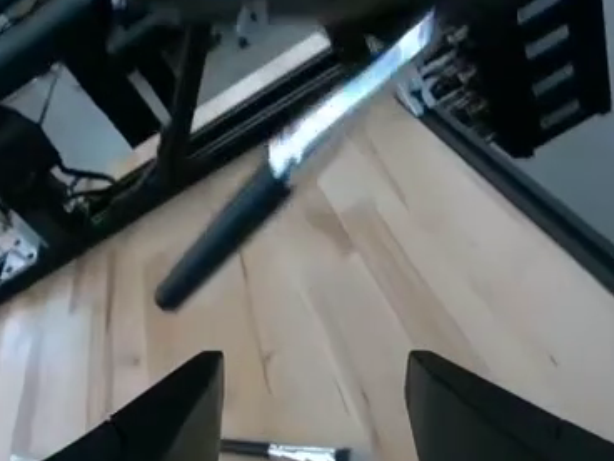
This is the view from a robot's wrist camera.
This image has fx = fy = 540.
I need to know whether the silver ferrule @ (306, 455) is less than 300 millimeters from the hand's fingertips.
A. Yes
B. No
A

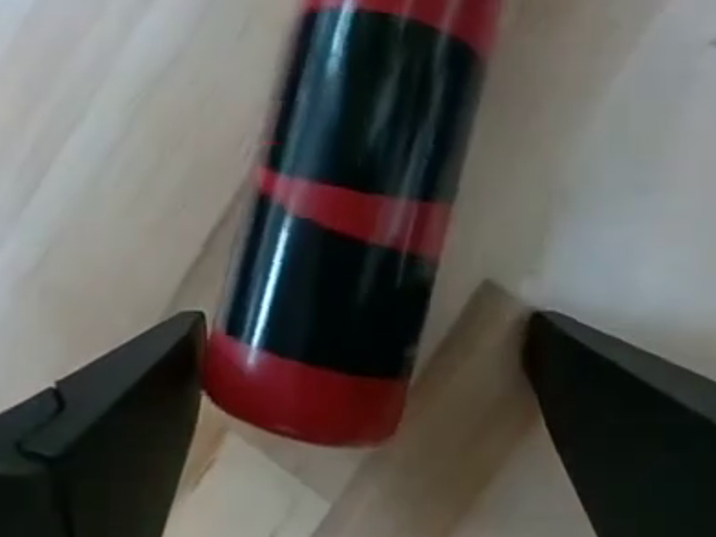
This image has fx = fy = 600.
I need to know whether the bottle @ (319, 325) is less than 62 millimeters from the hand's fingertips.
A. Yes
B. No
A

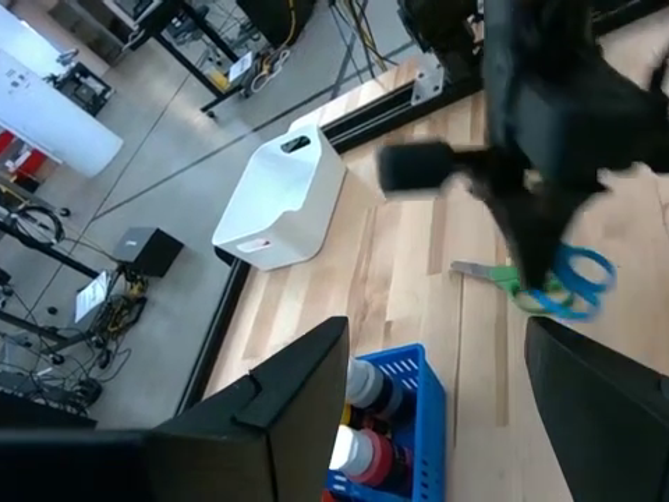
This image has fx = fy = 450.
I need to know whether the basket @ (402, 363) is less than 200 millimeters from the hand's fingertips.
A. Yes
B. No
B

